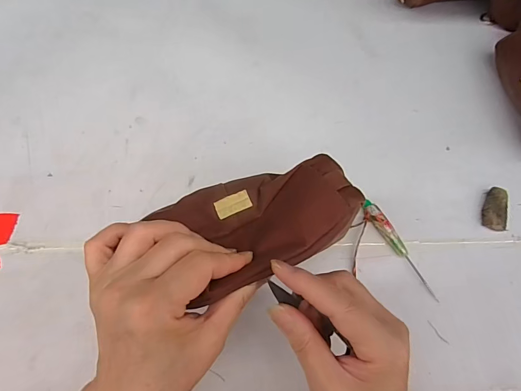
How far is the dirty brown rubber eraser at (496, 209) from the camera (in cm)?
39.4
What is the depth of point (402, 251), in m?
0.360
